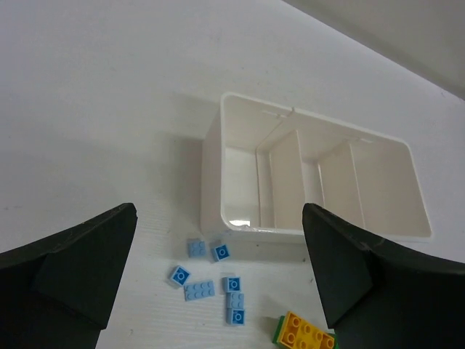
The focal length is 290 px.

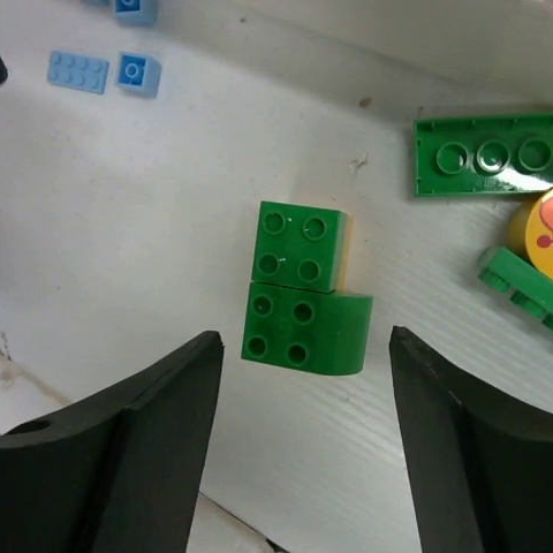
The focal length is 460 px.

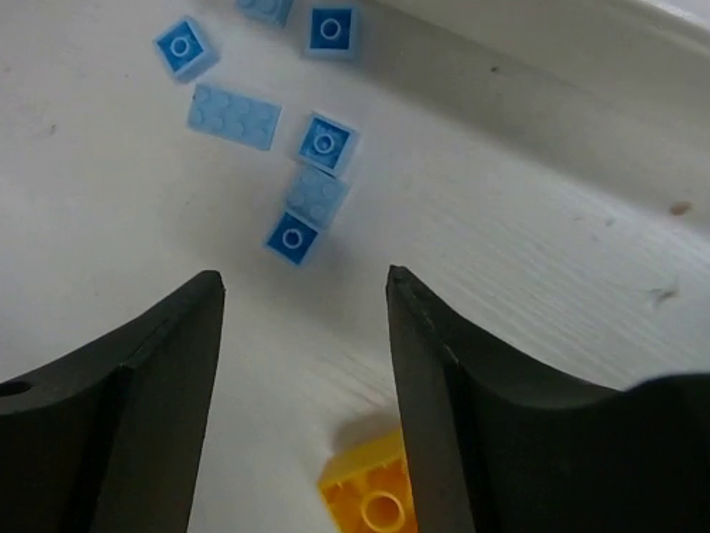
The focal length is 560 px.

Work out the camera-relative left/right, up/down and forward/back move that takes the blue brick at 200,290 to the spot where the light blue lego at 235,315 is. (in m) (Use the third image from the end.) 0.036 m to the right, 0.026 m down and 0.002 m back.
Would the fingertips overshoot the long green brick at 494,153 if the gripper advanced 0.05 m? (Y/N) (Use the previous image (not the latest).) N.
